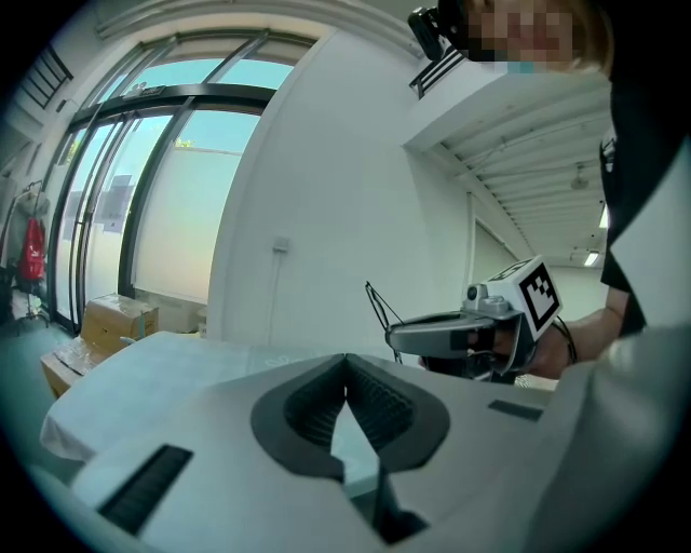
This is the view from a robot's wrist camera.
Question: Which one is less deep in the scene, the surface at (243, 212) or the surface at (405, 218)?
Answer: the surface at (243, 212)

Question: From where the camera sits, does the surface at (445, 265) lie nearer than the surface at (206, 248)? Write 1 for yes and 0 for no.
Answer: 0

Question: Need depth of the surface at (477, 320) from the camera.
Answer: 5.2in

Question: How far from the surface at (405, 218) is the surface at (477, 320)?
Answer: 50.7in

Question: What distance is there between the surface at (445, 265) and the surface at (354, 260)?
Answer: 39.5in

